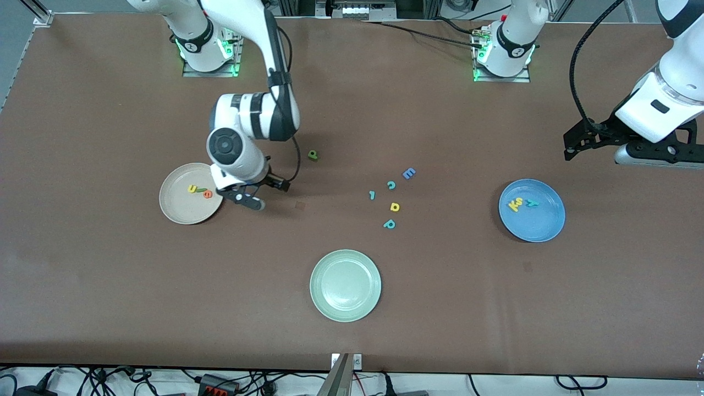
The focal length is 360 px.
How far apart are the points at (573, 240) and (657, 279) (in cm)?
24.6
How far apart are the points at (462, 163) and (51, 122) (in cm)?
137.2
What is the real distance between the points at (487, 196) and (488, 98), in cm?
35.6
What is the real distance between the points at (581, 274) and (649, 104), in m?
0.728
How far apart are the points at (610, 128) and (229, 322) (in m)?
0.977
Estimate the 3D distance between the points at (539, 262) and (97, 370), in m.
1.265
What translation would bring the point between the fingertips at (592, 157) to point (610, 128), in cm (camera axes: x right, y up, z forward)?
-3.8, 3.5, -10.0
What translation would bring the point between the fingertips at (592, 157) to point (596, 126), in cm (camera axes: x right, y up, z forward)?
-5.4, 3.9, -9.1
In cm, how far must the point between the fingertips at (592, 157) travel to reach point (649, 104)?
21.4
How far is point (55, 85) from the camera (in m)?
1.248
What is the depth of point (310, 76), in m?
1.260
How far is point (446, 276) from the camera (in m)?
1.038
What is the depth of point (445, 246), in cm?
106.6
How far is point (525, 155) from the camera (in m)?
1.160
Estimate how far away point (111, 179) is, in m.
1.139
